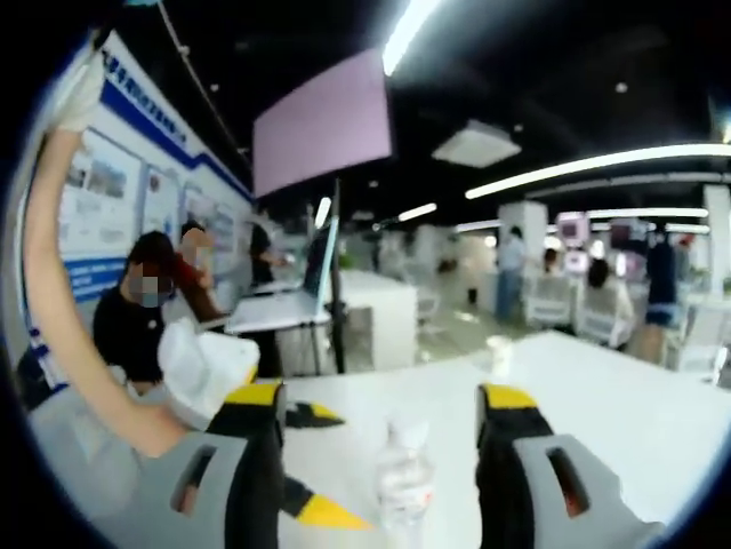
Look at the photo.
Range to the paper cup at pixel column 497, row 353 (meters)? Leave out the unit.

0.53

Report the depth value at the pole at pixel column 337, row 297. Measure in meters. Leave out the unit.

0.74

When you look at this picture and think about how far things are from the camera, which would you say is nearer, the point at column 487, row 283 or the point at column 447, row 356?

point at column 447, row 356

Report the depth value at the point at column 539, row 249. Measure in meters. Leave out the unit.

4.55

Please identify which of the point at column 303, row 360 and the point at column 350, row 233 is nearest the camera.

point at column 303, row 360

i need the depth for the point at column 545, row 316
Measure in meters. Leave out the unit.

2.20

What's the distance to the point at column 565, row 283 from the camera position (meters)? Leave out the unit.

2.00

